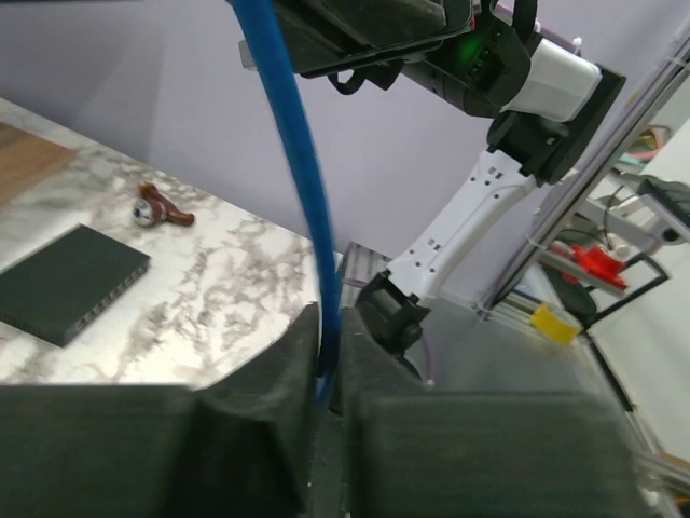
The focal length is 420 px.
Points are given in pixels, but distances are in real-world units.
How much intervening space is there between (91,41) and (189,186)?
0.278 meters

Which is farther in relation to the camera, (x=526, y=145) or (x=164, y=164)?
(x=164, y=164)

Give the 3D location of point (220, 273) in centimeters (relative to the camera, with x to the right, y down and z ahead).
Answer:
(-18.8, 1.4, 62.4)

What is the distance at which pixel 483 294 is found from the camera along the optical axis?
0.852 meters

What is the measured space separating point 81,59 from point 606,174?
0.900 metres

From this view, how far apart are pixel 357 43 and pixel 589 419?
11.4cm

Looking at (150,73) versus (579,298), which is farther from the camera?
(579,298)

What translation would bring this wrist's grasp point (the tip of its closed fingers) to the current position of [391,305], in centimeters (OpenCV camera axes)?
(5.9, 3.1, 35.6)

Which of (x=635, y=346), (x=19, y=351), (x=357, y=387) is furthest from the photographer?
(x=635, y=346)

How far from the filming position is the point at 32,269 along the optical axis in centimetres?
45.7

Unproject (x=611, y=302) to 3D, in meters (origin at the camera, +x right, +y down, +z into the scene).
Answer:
(1.070, 0.156, 1.696)

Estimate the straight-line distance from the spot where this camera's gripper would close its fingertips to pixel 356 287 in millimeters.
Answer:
595

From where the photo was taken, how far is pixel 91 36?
2.277 ft

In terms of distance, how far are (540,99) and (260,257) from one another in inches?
18.82

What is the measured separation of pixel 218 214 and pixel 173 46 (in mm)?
283

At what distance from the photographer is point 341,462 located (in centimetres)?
46.6

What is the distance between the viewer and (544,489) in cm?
3.0

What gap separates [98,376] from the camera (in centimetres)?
42.5

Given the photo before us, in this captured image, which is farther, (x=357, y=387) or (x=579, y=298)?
(x=579, y=298)

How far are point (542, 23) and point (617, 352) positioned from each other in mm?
1990

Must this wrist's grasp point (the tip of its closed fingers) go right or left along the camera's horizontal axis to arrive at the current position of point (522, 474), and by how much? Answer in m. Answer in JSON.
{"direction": "right", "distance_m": 0.019}

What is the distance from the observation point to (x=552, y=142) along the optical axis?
430 mm

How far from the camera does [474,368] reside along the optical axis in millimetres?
707

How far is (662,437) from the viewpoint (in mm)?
1780

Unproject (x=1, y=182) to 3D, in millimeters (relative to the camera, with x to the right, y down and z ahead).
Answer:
(-462, -108, 557)

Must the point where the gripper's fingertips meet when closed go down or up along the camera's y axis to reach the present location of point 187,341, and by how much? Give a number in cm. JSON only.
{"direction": "down", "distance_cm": 7.4}

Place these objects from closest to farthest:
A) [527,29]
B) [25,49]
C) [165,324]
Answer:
[527,29] < [165,324] < [25,49]
